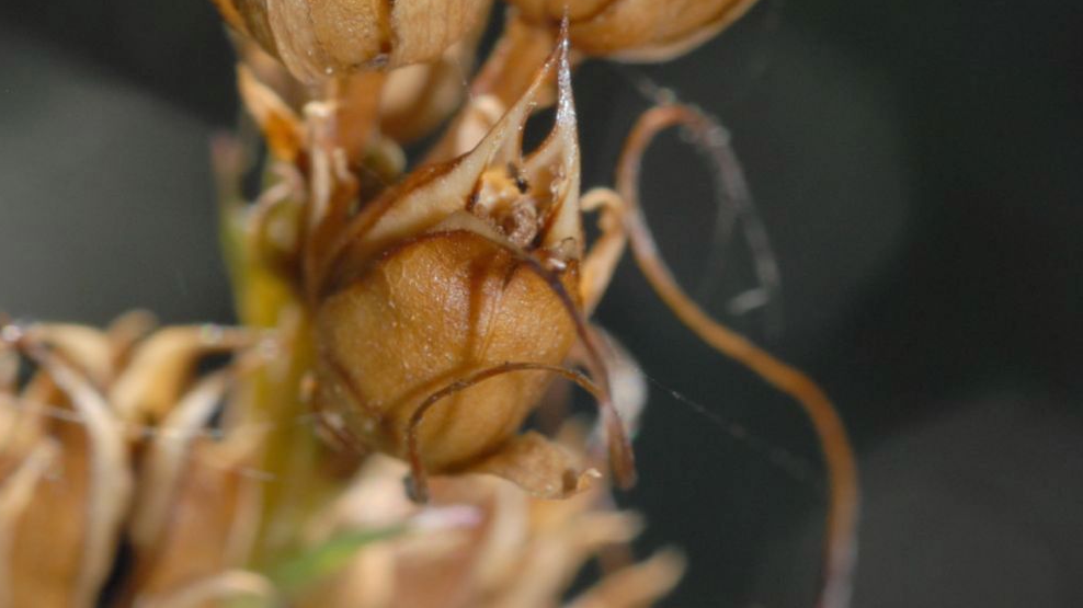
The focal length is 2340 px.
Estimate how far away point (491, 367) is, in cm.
5.3
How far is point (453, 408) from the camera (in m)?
0.053
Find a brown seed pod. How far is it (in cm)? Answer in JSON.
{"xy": [462, 309], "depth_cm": 5.2}
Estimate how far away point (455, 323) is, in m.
0.053
